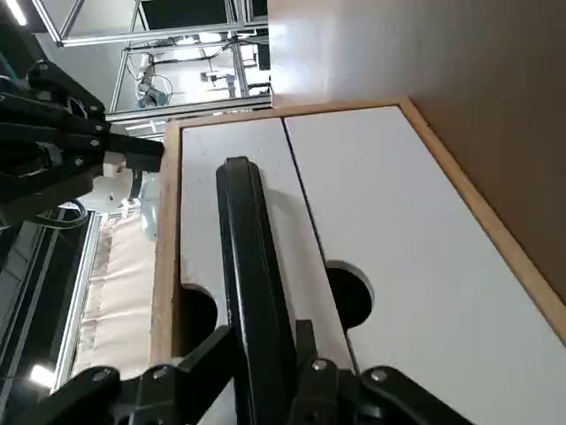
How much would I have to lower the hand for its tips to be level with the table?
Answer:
About 15.1 cm
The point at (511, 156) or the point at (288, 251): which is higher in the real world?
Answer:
The point at (288, 251)
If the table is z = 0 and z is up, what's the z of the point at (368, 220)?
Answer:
About 7.9 cm
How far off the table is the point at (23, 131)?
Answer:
About 28.3 cm
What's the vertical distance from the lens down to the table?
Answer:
About 15.1 cm
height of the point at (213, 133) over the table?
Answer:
About 16.9 cm
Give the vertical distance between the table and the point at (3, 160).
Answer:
About 29.6 cm
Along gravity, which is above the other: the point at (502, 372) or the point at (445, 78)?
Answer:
The point at (502, 372)
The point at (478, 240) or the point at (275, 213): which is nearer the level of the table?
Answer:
The point at (478, 240)
